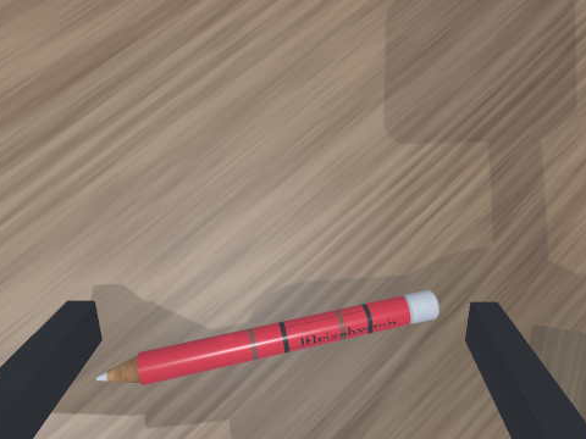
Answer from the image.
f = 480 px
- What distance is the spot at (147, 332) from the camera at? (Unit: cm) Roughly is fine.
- Maybe 15 cm.
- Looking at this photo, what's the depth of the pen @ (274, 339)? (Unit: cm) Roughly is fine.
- Approximately 14 cm.
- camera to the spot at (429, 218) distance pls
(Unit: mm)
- 163 mm.
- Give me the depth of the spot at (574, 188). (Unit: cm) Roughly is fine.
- The depth is 17 cm.
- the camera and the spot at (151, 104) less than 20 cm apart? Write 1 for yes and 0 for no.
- 1
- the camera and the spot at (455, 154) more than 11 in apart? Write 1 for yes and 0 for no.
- 0
